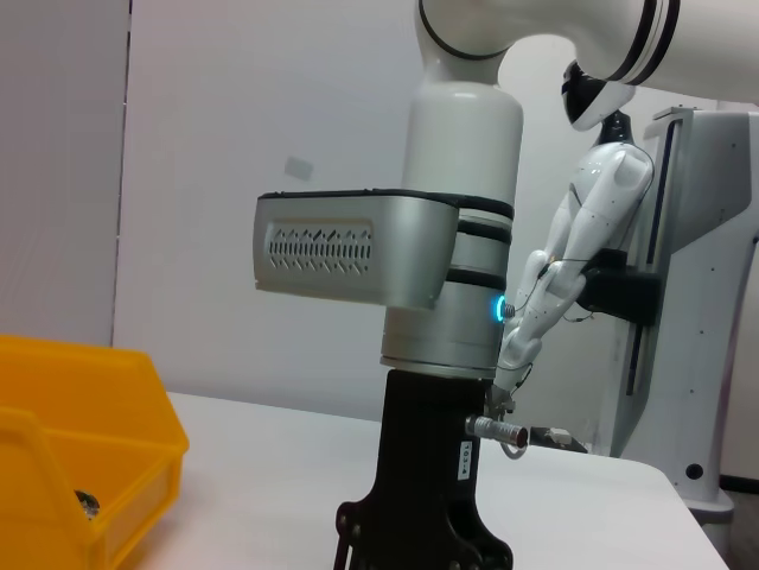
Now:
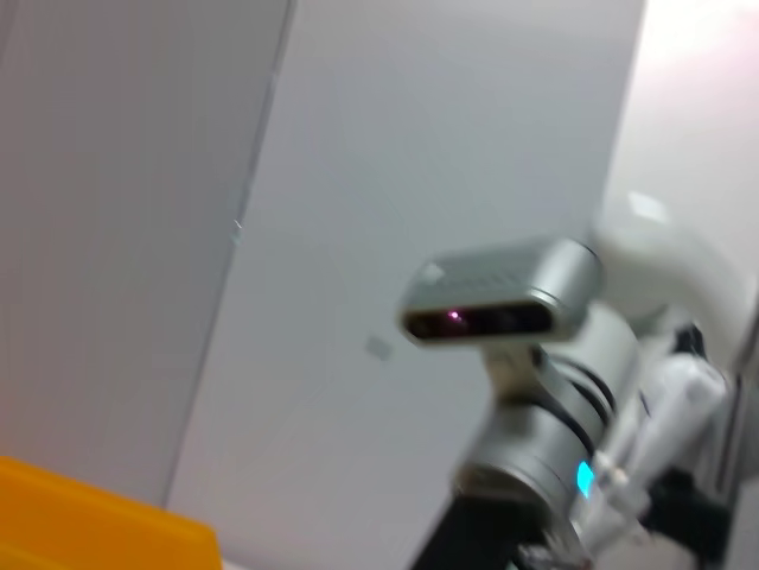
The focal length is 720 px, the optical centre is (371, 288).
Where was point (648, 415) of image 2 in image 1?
[579, 204]
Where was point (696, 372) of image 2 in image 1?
[624, 157]
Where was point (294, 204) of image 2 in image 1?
[181, 21]
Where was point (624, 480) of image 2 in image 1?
[561, 267]
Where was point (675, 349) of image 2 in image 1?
[602, 138]
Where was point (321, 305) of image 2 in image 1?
[231, 129]
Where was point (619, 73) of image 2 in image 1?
out of view
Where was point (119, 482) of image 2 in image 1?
[56, 334]
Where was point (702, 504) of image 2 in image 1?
[635, 278]
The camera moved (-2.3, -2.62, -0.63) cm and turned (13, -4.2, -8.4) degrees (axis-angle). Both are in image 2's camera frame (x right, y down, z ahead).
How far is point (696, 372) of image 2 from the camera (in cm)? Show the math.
Same point in image 1: (624, 157)
Lens distortion: small
Without the rotation = (624, 157) rotated by (-13, 4.2, 8.4) degrees = (687, 363)
Disparity in x = 687 − 696 = -9 px, too small to triangulate
Depth by eye ≈ 179.3 cm
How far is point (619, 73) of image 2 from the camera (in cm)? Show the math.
Same point in image 1: out of view, so can't triangulate
Depth by eye ≈ 79.8 cm
